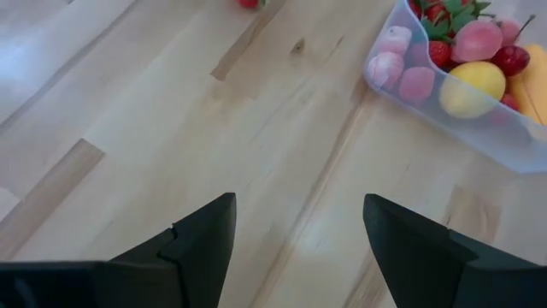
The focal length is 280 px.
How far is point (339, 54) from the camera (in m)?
0.250
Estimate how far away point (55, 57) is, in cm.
21.2
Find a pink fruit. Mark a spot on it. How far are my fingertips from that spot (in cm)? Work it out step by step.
Where the fingertips would meet: at (301, 205), depth ≈ 11.0 cm
Pink fruit: at (479, 38), depth ≈ 21.2 cm
Ahead = object depth − fingertip depth = 21.2 − 11.0 = 10.2 cm
Right of the fingertips ≈ 14.8 cm
Down from the fingertips ≈ -11.1 cm
Total distance = √(ahead² + right² + down²) = √(10.2² + 14.8² + (-11.1)²) = 21.1 cm
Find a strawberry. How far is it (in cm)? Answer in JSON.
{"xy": [439, 48], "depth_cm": 22.6}
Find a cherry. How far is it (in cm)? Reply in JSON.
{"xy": [511, 56], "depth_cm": 22.1}
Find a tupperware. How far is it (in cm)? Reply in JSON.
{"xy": [504, 133], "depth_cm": 21.8}
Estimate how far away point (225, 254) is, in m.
0.089
